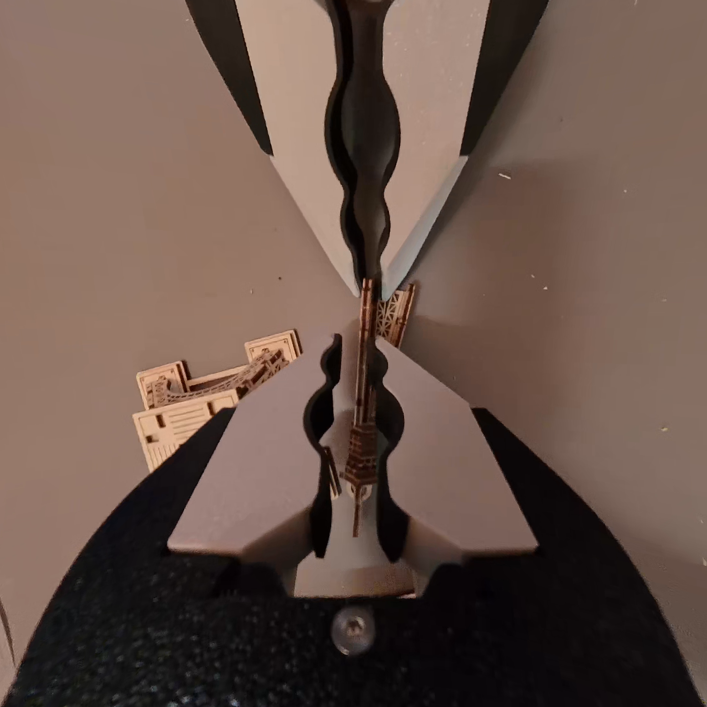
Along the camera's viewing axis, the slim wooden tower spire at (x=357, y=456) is 160 millimeters out.
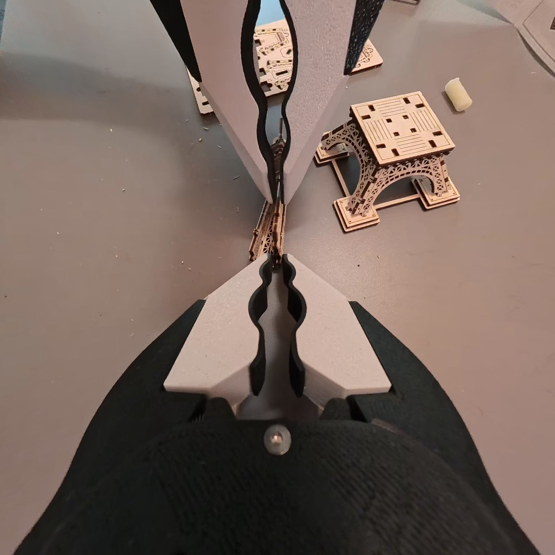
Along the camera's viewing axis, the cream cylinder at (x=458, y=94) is 183 millimeters out.
